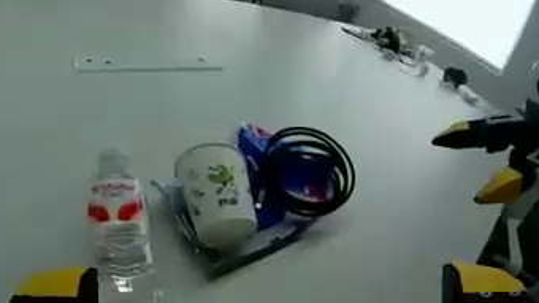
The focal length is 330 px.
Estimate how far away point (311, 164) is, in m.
0.395
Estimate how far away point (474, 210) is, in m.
0.527
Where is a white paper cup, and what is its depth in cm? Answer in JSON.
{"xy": [213, 175], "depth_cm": 28.3}
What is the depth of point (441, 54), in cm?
220.5
